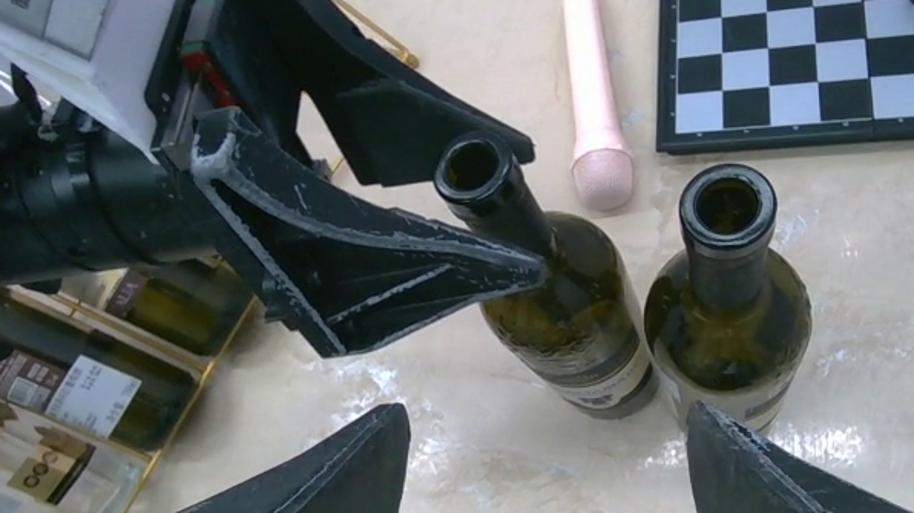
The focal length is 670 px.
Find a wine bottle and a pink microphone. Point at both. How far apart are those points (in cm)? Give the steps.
Wine bottle: at (74, 374), depth ~ 48.9 cm
Pink microphone: at (601, 158), depth ~ 50.0 cm
Difference across the image ~ 42.4 cm
Depth difference = 50.0 - 48.9 = 1.1 cm
Straight-line distance = sqrt(difference across the image**2 + depth difference**2) = sqrt(42.4**2 + 1.1**2) = 42.4 cm
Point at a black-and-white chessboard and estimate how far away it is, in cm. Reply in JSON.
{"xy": [805, 58], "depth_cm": 51.2}
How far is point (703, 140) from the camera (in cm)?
51.3
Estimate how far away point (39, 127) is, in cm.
20.6
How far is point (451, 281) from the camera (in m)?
0.237
